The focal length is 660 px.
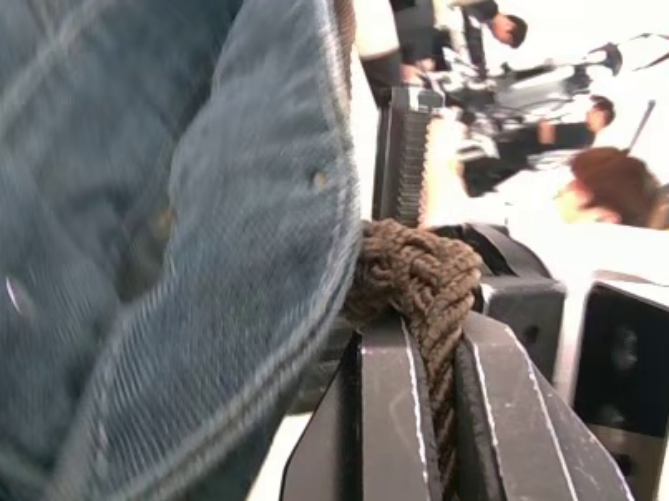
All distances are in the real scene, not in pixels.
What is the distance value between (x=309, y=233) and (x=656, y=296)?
0.267ft

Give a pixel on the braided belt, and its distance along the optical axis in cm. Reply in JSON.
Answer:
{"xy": [414, 282], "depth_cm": 8.5}

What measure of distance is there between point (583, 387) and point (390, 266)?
83 mm

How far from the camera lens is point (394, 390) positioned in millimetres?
71

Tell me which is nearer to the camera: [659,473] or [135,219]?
[659,473]

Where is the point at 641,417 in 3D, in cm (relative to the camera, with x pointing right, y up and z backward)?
(6.4, -3.5, -13.1)

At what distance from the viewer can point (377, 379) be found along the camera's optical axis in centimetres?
7.3

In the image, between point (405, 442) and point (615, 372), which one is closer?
point (405, 442)

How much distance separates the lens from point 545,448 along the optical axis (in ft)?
0.210

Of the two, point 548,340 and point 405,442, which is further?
point 548,340

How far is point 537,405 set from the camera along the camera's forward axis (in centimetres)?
6.9

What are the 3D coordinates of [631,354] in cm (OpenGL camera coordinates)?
(6.4, -2.2, -13.6)

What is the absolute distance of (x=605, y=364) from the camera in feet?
0.467

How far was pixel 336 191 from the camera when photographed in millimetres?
99

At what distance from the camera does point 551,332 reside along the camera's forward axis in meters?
0.153

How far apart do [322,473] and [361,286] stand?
2.9cm

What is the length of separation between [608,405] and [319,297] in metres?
0.087

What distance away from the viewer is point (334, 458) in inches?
2.69
